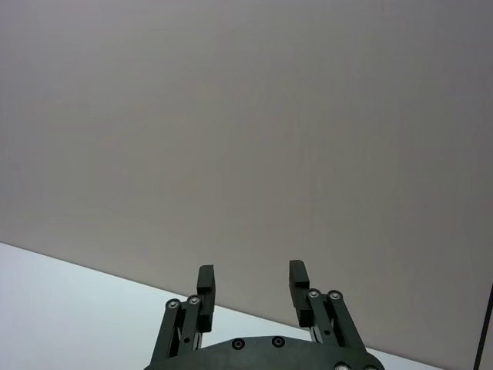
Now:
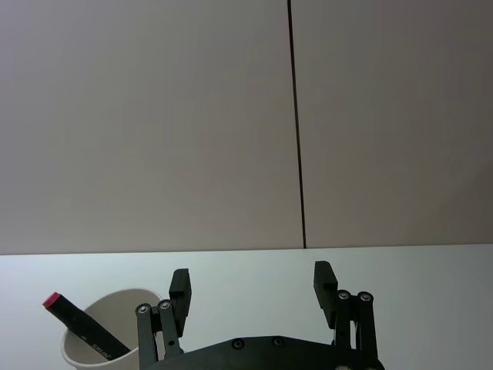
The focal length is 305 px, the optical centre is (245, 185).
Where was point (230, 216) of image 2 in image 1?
[364, 296]
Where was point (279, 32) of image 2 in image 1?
out of view
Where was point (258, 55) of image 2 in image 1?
[479, 77]
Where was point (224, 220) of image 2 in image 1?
[353, 298]
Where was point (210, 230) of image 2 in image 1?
hidden
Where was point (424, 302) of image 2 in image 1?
out of view
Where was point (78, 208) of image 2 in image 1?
[169, 235]
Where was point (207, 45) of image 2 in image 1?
[399, 58]
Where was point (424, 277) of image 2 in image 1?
out of view
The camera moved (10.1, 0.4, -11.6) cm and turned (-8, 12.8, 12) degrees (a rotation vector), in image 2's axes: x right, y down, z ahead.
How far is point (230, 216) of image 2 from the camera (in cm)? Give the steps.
Same point in image 1: (364, 296)
Lens distortion: small
Without the rotation = (364, 296) rotated by (8, -12.8, -12) degrees = (302, 227)
Parallax in x = 302 - 230 = 72 px
Pixels from centre = 302 - 245 = 57 px
Depth = (focal length * move right - pixels from centre * move ahead) / parallax = (305 * 10.1 - 57 * (-11.6)) / 72 = (3080.5 - (-661.2)) / 72 = 3741.7 / 72 = 52.0 cm
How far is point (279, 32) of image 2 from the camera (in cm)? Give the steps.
Same point in image 1: out of view, so can't triangulate
Estimated depth ≈ 38.7 cm
